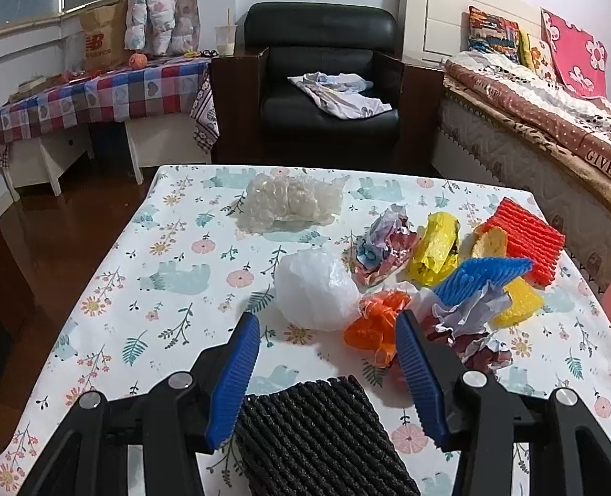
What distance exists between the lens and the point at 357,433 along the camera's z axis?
6.07 inches

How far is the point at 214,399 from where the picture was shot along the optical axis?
76 mm

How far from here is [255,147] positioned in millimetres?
1216

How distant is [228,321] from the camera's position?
23.9cm

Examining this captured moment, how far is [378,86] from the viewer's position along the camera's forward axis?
1350mm

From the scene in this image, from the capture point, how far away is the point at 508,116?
81.8 cm

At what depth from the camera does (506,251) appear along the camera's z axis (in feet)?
0.910

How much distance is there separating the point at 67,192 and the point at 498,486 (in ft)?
6.086

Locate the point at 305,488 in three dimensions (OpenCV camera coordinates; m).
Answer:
(-0.003, 0.123, 0.132)

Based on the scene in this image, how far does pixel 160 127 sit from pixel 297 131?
0.592 meters

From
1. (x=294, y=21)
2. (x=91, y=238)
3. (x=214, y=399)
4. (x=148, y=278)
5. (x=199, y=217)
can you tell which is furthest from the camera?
(x=294, y=21)

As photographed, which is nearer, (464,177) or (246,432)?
(246,432)

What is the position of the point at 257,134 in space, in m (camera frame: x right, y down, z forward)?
(-0.187, -0.435, 1.184)

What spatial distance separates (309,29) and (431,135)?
32.73 inches

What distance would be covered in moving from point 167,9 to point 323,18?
786 millimetres

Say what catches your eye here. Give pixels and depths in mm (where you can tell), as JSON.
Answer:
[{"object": "black ribbed foam net", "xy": [321, 458]}, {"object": "bench", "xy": [122, 280], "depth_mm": 260}]

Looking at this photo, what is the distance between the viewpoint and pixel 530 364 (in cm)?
19.8

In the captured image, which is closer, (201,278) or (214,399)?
(214,399)
